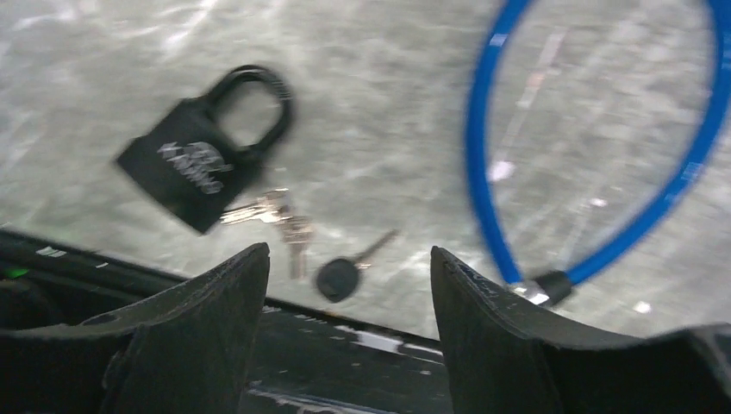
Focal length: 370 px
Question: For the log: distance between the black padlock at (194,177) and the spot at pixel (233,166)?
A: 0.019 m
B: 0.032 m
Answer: A

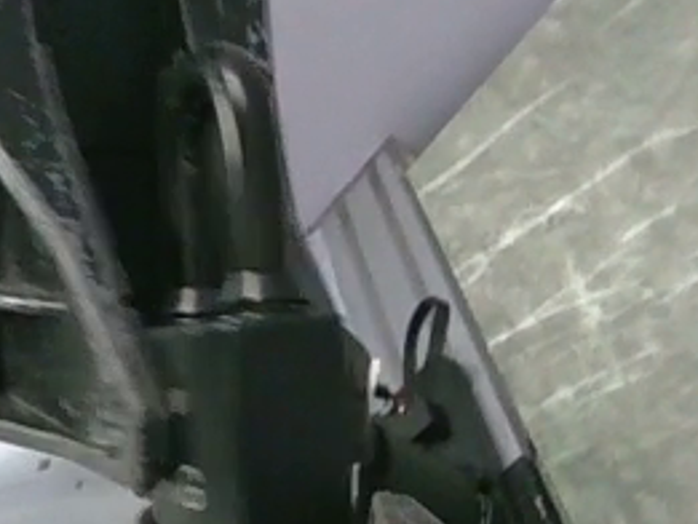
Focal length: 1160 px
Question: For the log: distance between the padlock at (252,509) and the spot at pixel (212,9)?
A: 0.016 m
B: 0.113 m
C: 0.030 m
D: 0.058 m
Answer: B

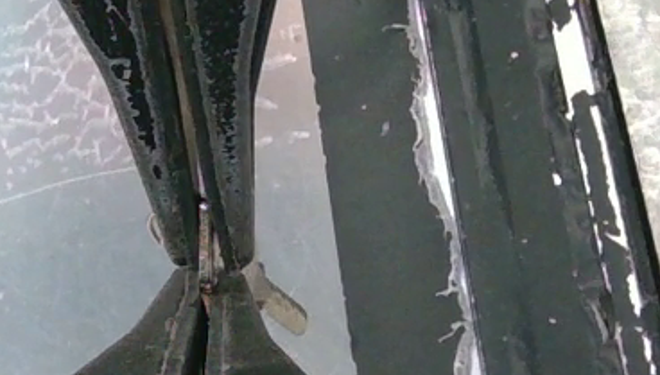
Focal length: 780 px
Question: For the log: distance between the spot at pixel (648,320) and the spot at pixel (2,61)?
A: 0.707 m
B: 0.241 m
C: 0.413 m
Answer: C

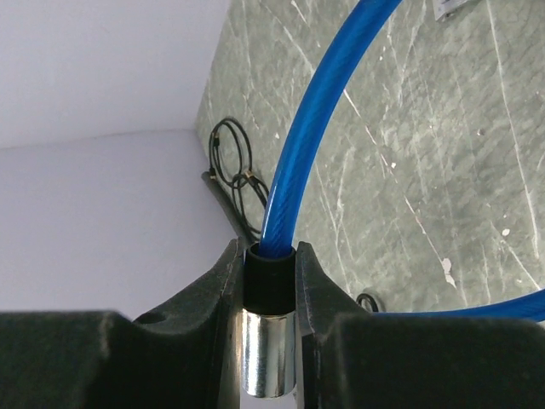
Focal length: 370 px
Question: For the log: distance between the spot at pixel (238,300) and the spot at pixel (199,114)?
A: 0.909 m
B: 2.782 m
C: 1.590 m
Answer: A

